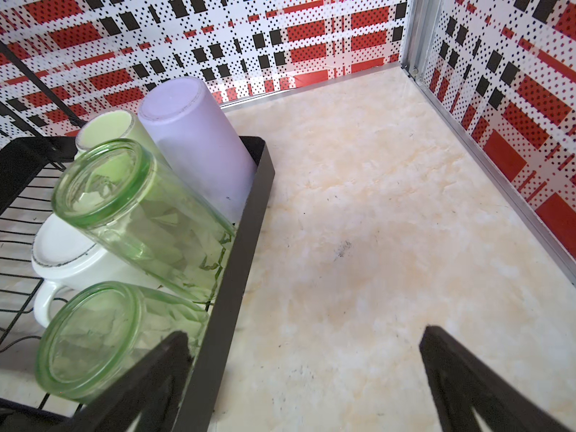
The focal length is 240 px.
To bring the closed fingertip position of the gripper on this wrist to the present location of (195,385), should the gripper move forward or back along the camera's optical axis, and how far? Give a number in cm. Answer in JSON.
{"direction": "forward", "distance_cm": 8.6}

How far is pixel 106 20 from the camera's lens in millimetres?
394

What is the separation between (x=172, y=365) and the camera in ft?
0.30

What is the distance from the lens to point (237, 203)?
0.27 metres

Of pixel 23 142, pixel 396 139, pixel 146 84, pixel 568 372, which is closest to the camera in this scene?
pixel 568 372

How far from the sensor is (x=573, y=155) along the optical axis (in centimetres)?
23.8

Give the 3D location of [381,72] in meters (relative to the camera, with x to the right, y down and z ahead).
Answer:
(0.181, -0.257, 0.448)

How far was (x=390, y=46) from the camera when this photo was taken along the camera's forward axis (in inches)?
18.03

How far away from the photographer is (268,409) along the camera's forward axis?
0.722ft

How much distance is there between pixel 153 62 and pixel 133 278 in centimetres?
38.6

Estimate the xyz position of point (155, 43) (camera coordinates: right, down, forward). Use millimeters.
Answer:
(-225, -277, 428)

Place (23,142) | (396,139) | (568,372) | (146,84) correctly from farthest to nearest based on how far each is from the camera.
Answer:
(146,84) > (23,142) > (396,139) > (568,372)

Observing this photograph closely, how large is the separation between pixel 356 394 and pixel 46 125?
0.68m

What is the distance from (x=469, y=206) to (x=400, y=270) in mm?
120

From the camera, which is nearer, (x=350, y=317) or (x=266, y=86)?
(x=350, y=317)

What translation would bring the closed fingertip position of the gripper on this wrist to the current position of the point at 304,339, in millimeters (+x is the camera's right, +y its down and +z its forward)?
(10, 66, 148)

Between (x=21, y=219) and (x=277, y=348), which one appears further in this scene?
(x=21, y=219)

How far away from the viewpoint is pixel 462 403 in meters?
0.08

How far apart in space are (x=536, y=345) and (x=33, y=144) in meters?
0.69

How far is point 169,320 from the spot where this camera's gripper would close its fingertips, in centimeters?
13.5

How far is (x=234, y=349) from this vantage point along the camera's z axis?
25.1 centimetres

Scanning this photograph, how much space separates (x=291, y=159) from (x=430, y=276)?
0.24 m

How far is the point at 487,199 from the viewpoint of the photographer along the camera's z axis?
28.1 centimetres

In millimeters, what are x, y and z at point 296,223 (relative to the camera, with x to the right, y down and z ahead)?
(13, 8, 315)

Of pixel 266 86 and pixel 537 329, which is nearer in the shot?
pixel 537 329

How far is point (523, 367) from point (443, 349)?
20.4cm

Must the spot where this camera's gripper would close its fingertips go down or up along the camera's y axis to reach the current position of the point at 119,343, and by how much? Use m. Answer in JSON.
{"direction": "down", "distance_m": 0.026}
